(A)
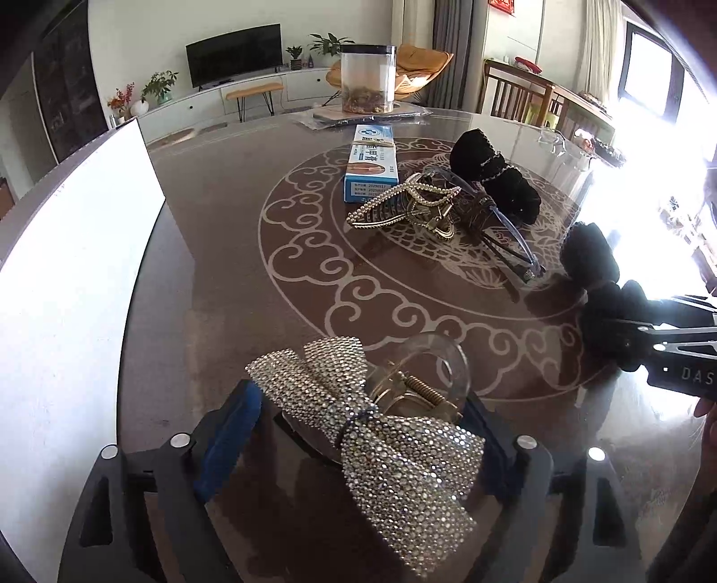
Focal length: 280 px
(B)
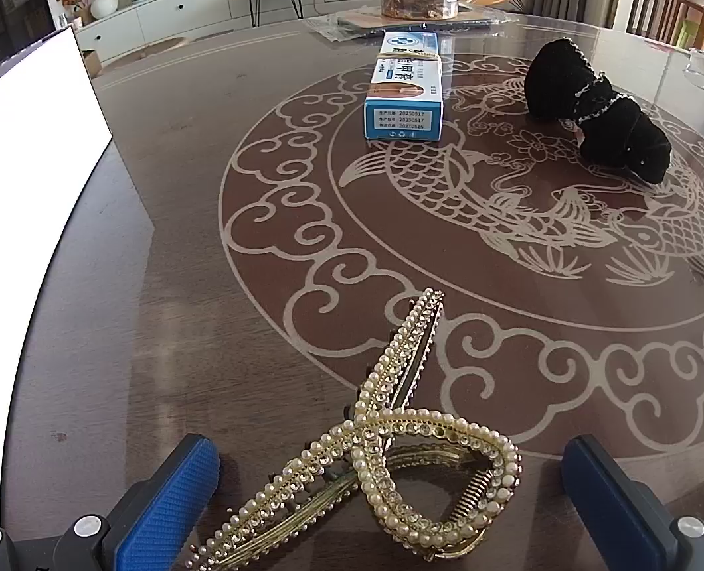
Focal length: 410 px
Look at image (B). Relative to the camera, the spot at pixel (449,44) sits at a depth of 13 in.
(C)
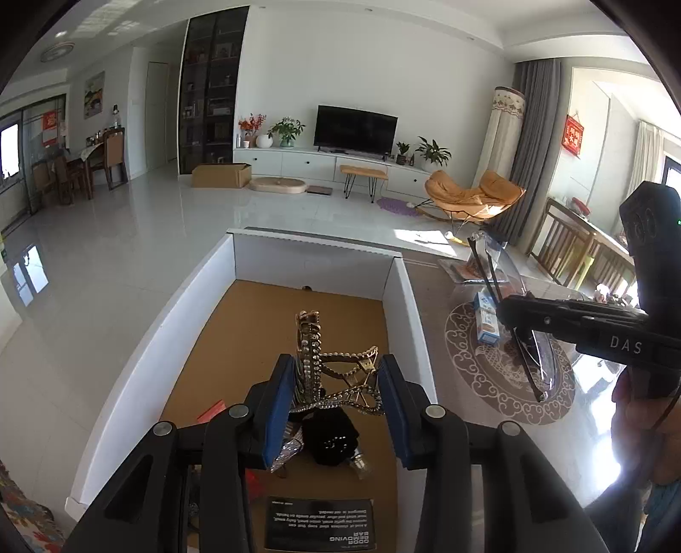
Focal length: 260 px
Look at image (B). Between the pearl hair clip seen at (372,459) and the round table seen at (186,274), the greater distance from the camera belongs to the round table.
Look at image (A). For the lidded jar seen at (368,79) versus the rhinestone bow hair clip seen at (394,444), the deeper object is the lidded jar.
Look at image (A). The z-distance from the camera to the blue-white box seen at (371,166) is 8 in.
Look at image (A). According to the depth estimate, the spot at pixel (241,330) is 6 in from the camera.
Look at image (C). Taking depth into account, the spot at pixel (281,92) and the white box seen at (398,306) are 121 in apart.
